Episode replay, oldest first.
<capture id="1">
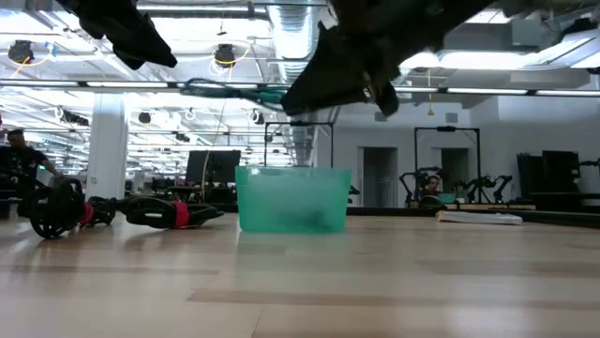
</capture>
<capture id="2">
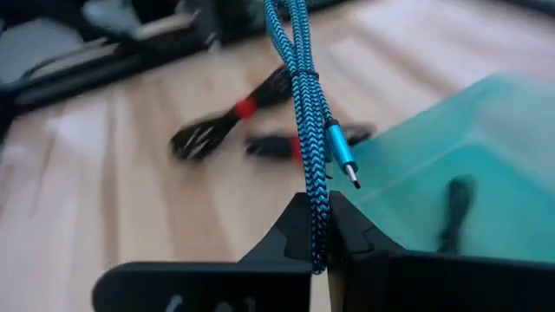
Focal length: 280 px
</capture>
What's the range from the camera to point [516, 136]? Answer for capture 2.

26.1 centimetres

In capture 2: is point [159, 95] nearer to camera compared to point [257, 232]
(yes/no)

no

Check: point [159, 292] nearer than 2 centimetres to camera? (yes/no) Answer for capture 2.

no

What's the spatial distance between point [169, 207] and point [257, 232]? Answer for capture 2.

9.3 centimetres

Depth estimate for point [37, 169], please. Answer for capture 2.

33.0 centimetres

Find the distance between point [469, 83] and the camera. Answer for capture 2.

31.6 centimetres

